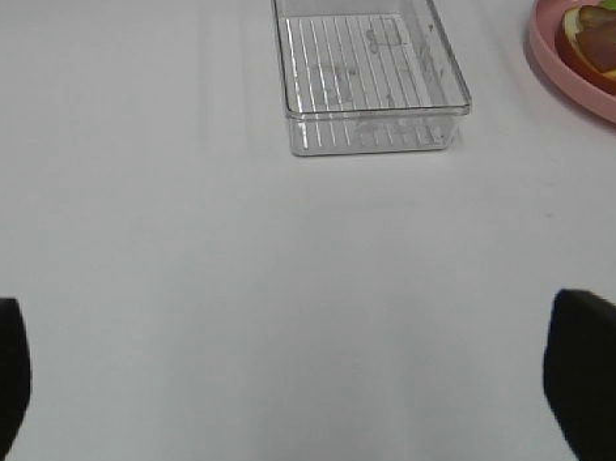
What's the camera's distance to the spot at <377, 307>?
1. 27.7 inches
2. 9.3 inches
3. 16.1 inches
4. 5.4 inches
3
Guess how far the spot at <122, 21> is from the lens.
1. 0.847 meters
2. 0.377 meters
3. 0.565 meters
3
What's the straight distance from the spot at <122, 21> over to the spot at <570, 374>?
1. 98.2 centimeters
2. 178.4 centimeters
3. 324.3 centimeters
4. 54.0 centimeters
4
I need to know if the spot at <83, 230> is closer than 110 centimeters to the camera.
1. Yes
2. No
1
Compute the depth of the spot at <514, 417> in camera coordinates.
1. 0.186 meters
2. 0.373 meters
2
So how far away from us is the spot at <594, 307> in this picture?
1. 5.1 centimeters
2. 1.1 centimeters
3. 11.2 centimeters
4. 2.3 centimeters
3
